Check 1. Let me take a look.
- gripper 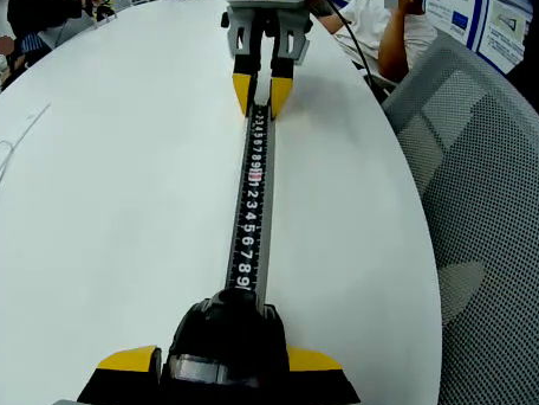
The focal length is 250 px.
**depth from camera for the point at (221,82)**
0.333 metres

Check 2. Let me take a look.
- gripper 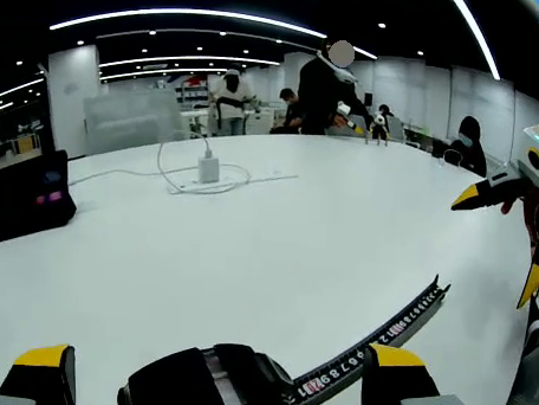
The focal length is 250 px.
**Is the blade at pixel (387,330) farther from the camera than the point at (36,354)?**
Yes

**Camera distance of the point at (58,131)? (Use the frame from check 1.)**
0.277 metres

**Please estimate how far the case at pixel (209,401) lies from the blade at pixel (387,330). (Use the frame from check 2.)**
0.185 metres

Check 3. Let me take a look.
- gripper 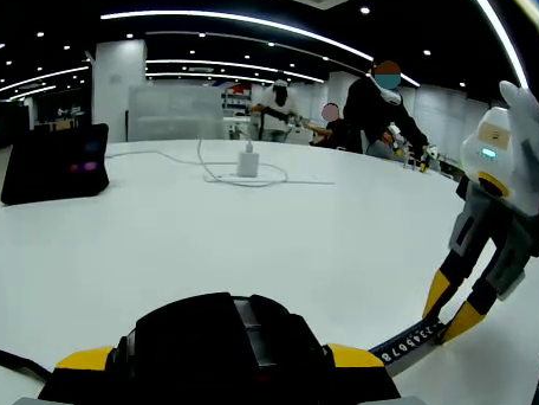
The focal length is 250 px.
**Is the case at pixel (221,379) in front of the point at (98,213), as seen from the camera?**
Yes

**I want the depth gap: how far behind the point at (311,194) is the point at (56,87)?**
2.939 metres

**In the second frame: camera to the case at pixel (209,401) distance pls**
0.067 metres

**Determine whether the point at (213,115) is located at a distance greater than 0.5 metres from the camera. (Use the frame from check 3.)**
Yes

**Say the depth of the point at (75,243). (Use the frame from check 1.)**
0.174 metres

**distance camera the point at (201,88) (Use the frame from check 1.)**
0.321 metres

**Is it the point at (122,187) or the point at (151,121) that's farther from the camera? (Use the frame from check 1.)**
The point at (151,121)

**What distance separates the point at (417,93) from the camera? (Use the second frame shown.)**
4.397 metres

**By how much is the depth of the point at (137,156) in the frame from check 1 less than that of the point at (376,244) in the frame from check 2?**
0.116 metres

